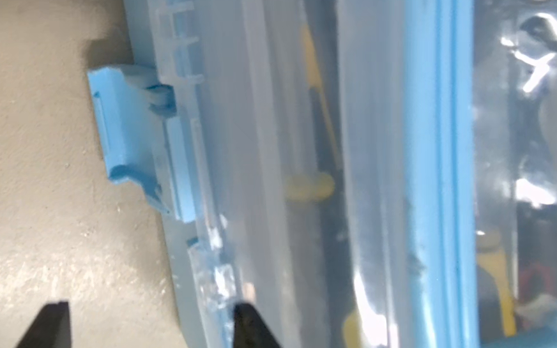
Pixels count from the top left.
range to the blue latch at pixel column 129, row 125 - 17 centimeters
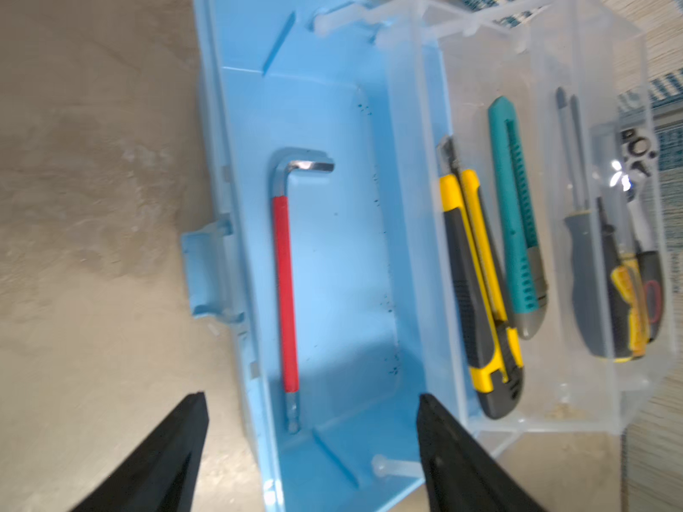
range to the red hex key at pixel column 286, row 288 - 20 centimeters
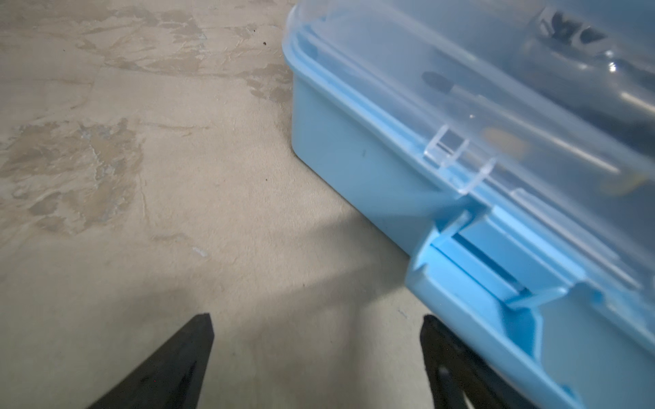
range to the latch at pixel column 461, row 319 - 7 centimeters
